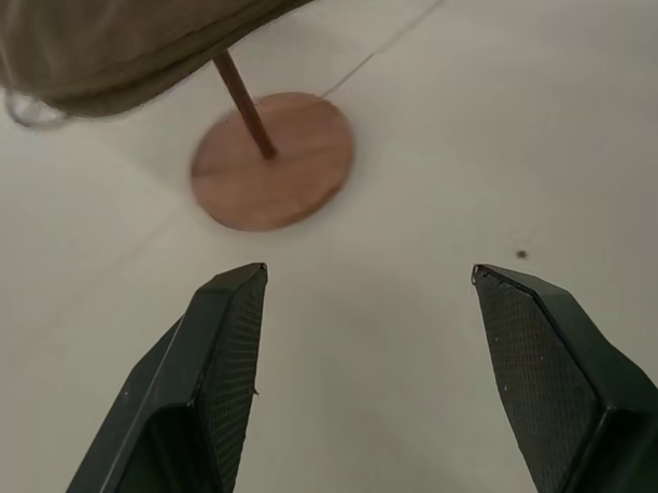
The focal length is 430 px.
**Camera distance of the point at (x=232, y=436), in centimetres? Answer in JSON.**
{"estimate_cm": 7.1}

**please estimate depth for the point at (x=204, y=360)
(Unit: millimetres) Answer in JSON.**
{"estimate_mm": 63}

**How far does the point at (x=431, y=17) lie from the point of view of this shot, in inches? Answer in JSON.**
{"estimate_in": 16.2}

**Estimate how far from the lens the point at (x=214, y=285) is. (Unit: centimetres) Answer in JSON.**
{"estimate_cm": 8.0}

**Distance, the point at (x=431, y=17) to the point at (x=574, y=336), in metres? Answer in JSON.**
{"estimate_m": 0.424}

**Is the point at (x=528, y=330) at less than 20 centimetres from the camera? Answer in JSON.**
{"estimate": true}

